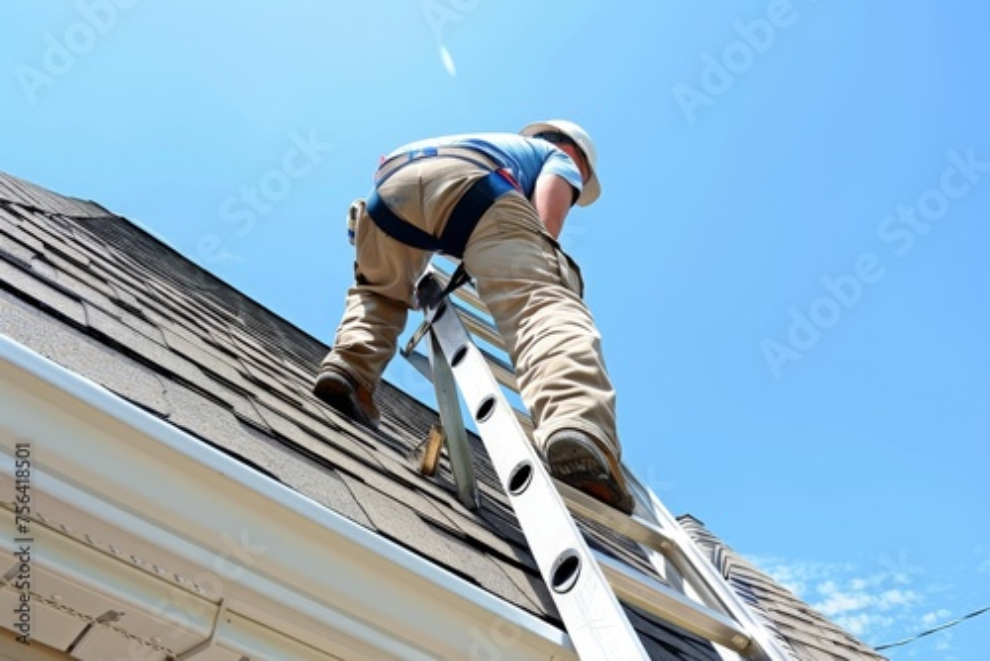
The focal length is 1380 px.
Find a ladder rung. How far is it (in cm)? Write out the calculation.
Location: (672, 604)
Edge pixels: (594, 557), (747, 646)
Size in pixels = √((747 - 594)² + (646 - 557)²) = 177 px
True size ≈ 36.7 cm
Depth = focal length × true size / size in pixels = 1380 × 36.7 / 177 = 286.1 cm
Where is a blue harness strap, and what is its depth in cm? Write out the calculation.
Location: (454, 222)
Edge pixels: (385, 232), (513, 188)
Size in pixels = √((513 - 385)² + (232 - 188)²) = 135 px
True size ≈ 35.4 cm
Depth = focal length × true size / size in pixels = 1380 × 35.4 / 135 = 361.9 cm
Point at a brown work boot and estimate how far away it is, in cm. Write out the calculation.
Location: (587, 468)
Edge pixels: (551, 436), (632, 507)
Size in pixels = √((632 - 551)² + (507 - 436)²) = 108 px
True size ≈ 23.4 cm
Depth = focal length × true size / size in pixels = 1380 × 23.4 / 108 = 299.0 cm
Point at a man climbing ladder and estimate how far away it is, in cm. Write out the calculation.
Location: (509, 276)
Edge pixels: (422, 141), (620, 509)
Size in pixels = √((620 - 422)² + (509 - 141)²) = 418 px
True size ≈ 109.3 cm
Depth = focal length × true size / size in pixels = 1380 × 109.3 / 418 = 360.8 cm
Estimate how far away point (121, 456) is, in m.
2.198
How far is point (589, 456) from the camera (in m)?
2.960
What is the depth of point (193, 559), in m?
2.190
